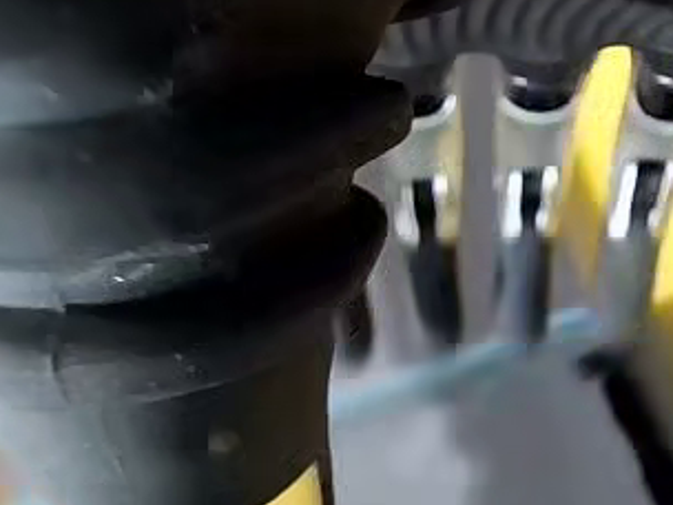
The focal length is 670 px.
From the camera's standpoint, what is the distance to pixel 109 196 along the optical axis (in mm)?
56

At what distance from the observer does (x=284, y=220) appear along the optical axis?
0.216 feet

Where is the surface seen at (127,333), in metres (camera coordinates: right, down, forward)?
(-0.019, 0.008, 0.064)

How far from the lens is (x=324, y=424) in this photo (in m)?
0.087

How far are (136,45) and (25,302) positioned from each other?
2.7cm

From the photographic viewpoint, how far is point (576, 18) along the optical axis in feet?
0.292

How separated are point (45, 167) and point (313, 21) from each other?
0.024 metres

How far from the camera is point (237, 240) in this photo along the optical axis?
0.207ft

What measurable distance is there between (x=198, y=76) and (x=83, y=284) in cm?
2.2

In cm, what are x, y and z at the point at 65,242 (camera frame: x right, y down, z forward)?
(-2.1, 0.0, 5.8)

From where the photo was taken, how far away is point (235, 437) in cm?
7.6

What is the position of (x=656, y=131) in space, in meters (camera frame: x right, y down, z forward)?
(0.065, -0.025, 0.133)

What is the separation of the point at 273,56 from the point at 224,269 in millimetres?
19

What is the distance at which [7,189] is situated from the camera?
0.184ft

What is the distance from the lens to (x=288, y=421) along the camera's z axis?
0.259 feet

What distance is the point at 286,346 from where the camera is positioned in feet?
0.231
